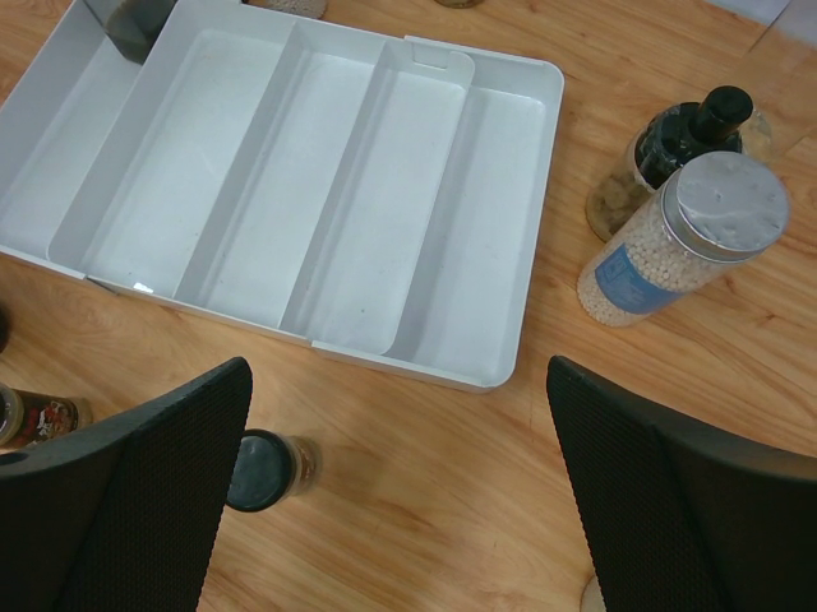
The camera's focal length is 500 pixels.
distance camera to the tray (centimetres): 40.9
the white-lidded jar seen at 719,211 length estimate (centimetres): 15.0
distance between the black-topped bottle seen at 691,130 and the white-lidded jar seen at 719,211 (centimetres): 7.6
